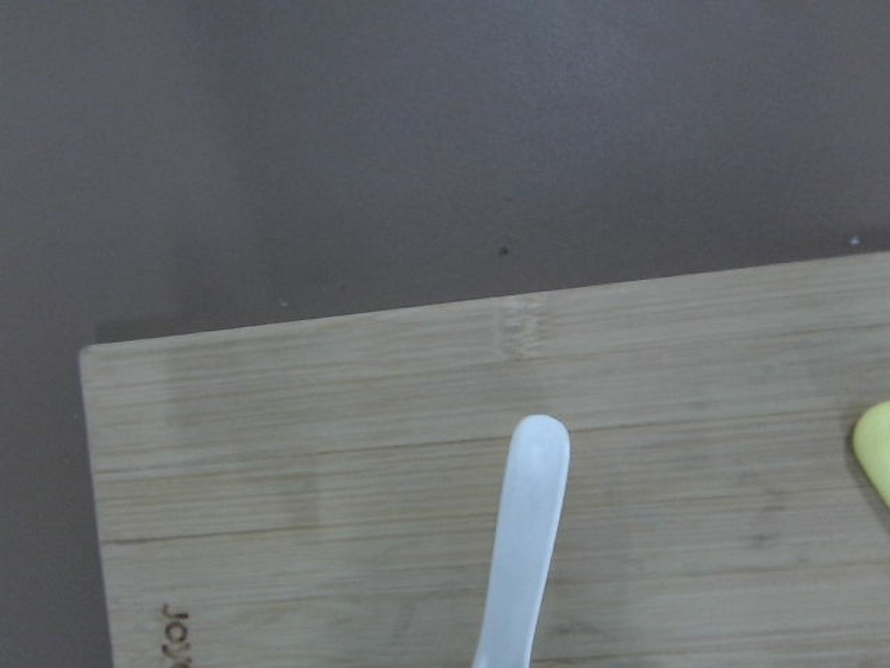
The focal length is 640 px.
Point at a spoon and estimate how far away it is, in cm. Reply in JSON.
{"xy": [536, 473], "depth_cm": 18.1}
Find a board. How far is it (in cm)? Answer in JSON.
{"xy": [298, 473], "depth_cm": 20.3}
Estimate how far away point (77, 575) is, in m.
0.23
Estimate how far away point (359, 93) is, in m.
0.21
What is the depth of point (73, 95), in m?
0.22
